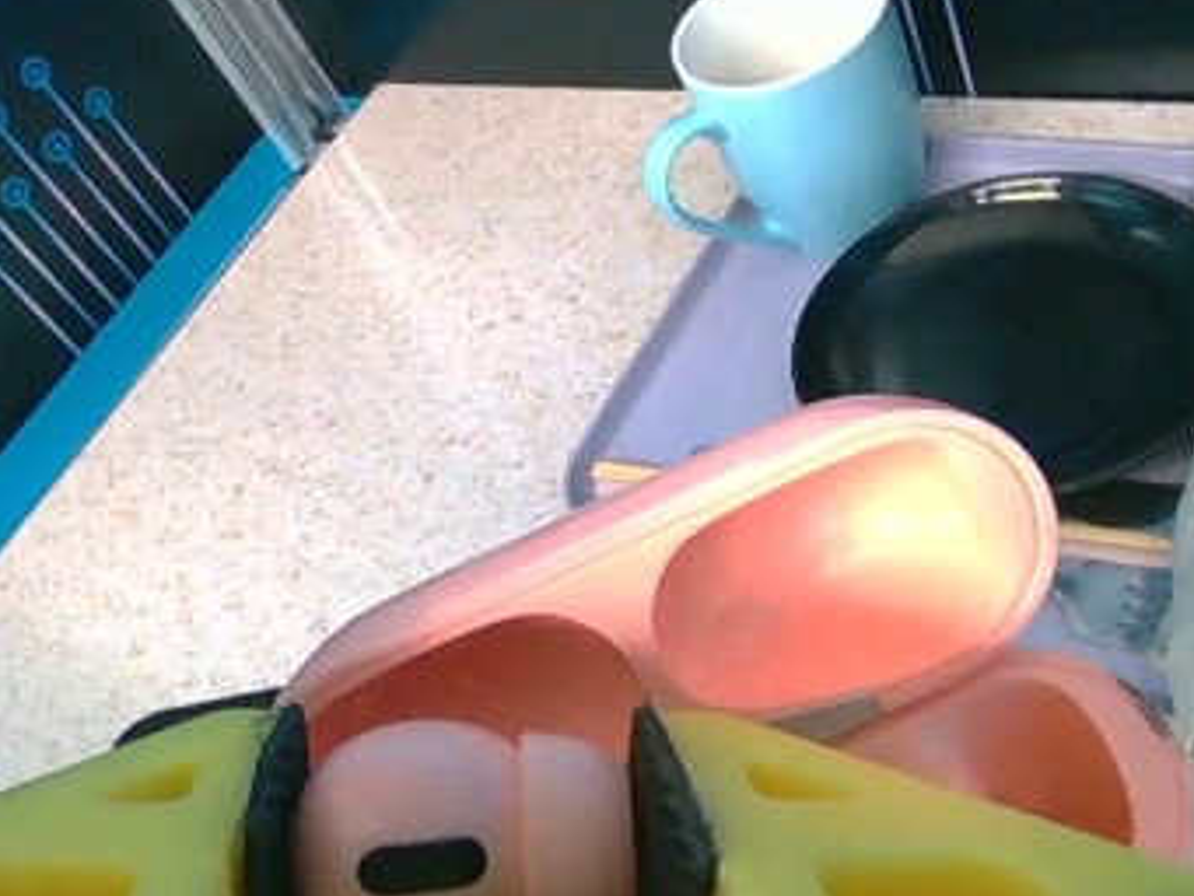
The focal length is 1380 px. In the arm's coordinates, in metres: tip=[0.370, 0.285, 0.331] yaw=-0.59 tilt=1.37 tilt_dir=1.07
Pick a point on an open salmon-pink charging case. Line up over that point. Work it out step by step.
Open salmon-pink charging case: at (831, 558)
Going straight down, the gripper lands at: (470, 782)
Error right in the image ≈ 0.026 m
Error up in the image ≈ 0.013 m
Image right, in the arm's axes = (cos(yaw), sin(yaw)) = (cos(-0.59), sin(-0.59)) = (0.831, -0.556)
Image up, in the arm's axes = (-sin(yaw), cos(yaw)) = (0.556, 0.831)
Move = error right × image right + error up × image up = 0.026 × (0.831, -0.556) + 0.013 × (0.556, 0.831) = (0.029, -0.004) m
New position = tip + move = (0.370, 0.285) + (0.029, -0.004) = (0.399, 0.281) m
Length of the move = √(0.029² + (-0.004)²) = 0.029 m
Lined up before moving (within 0.02 m)? 0.029 ≥ 0.02, so no
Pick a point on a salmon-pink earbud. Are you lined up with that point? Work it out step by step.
Salmon-pink earbud: at (446, 838)
Going straight down, the gripper lands at: (470, 782)
Error right in the image ≈ 0.003 m
Error up in the image ≈ -0.010 m
Image right, in the arm's axes = (cos(yaw), sin(yaw)) = (cos(-0.59), sin(-0.59)) = (0.831, -0.556)
Image up, in the arm's axes = (-sin(yaw), cos(yaw)) = (0.556, 0.831)
Move = error right × image right + error up × image up = 0.003 × (0.831, -0.556) + (-0.010) × (0.556, 0.831) = (-0.003, -0.010) m
New position = tip + move = (0.370, 0.285) + (-0.003, -0.010) = (0.367, 0.275) m
Length of the move = √((-0.003)² + (-0.010)²) = 0.010 m
Lined up (within 0.02 m)? 0.010 < 0.02, so yes
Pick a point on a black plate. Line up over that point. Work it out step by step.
Black plate: at (1024, 320)
Going straight down, the gripper lands at: (470, 782)
Error right in the image ≈ 0.079 m
Error up in the image ≈ 0.313 m
Image right, in the arm's axes = (cos(yaw), sin(yaw)) = (cos(-0.59), sin(-0.59)) = (0.831, -0.556)
Image up, in the arm's axes = (-sin(yaw), cos(yaw)) = (0.556, 0.831)
Move = error right × image right + error up × image up = 0.079 × (0.831, -0.556) + 0.313 × (0.556, 0.831) = (0.240, 0.216) m
New position = tip + move = (0.370, 0.285) + (0.240, 0.216) = (0.610, 0.501) m
Length of the move = √(0.240² + 0.216²) = 0.323 m
Lined up before moving (within 0.02 m)? 0.323 ≥ 0.02, so no
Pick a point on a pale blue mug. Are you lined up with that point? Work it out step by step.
Pale blue mug: at (796, 103)
Going straight down, the gripper lands at: (470, 782)
Error right in the image ≈ 0.033 m
Error up in the image ≈ 0.370 m
Image right, in the arm's axes = (cos(yaw), sin(yaw)) = (cos(-0.59), sin(-0.59)) = (0.831, -0.556)
Image up, in the arm's axes = (-sin(yaw), cos(yaw)) = (0.556, 0.831)
Move = error right × image right + error up × image up = 0.033 × (0.831, -0.556) + 0.370 × (0.556, 0.831) = (0.233, 0.289) m
New position = tip + move = (0.370, 0.285) + (0.233, 0.289) = (0.603, 0.574) m
Length of the move = √(0.233² + 0.289²) = 0.371 m
Lined up (within 0.02 m)? 0.371 ≥ 0.02, so no
